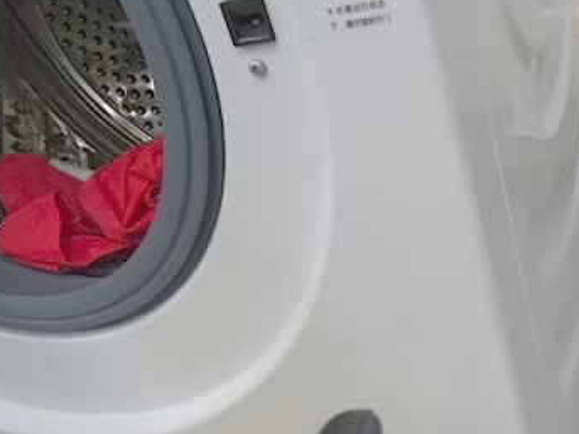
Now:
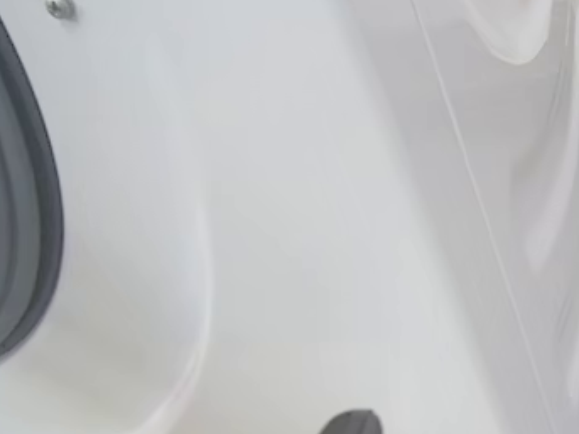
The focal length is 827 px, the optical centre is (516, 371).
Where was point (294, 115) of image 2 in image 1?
[404, 150]
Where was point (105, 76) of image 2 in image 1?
[276, 116]
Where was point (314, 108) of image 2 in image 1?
[418, 146]
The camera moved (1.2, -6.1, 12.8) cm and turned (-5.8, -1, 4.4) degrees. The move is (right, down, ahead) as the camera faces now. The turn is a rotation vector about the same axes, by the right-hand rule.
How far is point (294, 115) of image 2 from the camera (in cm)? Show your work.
Same point in image 1: (404, 150)
Lens distortion: small
With the camera's turn undone = (404, 150) rotated by (5.8, 1, -4.4) degrees = (395, 67)
Parallax in x = 395 - 294 = 101 px
Pixels from centre = 395 - 516 = -121 px
Depth = (focal length × move right - pixels from centre × move ahead) / parallax = (827 × 1.2 - (-121) × 12.8) / 101 = (992.4 - (-1548.8)) / 101 = 2541.2 / 101 = 25.2 cm
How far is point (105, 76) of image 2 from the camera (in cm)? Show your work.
Same point in image 1: (276, 116)
Lens distortion: small
With the camera's turn undone = (276, 116) rotated by (5.8, 1, -4.4) degrees = (261, 42)
Parallax in x = 261 - 105 = 156 px
Pixels from centre = 261 - 516 = -255 px
Depth = (focal length × move right - pixels from centre × move ahead) / parallax = (827 × 1.2 - (-255) × 12.8) / 156 = (992.4 - (-3264)) / 156 = 4256.4 / 156 = 27.3 cm
